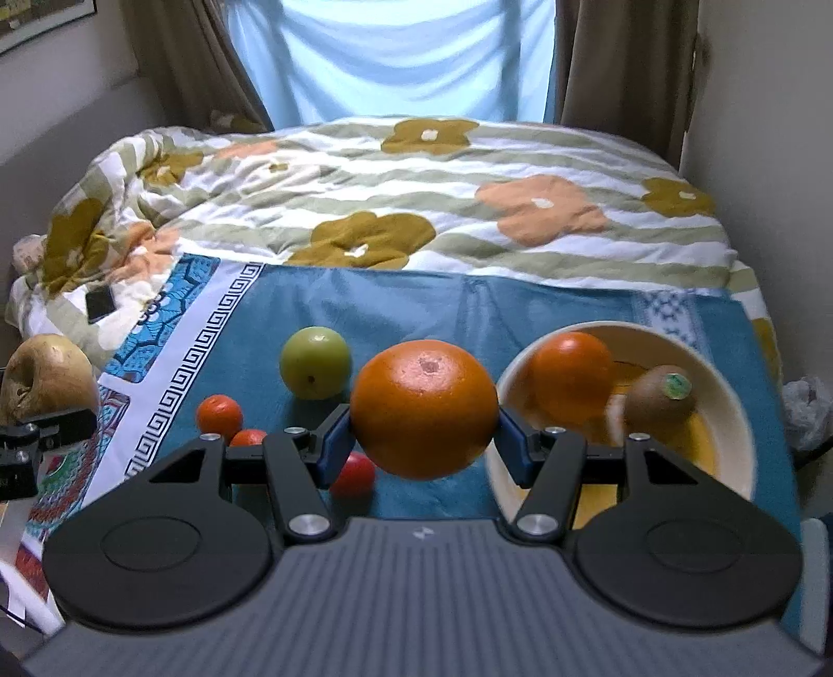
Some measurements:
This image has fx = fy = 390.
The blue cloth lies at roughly 34.7 centimeters from the camera.
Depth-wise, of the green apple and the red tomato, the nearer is the red tomato.
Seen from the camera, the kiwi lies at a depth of 22.1 centimeters.
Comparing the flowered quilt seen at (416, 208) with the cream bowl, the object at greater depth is the flowered quilt.
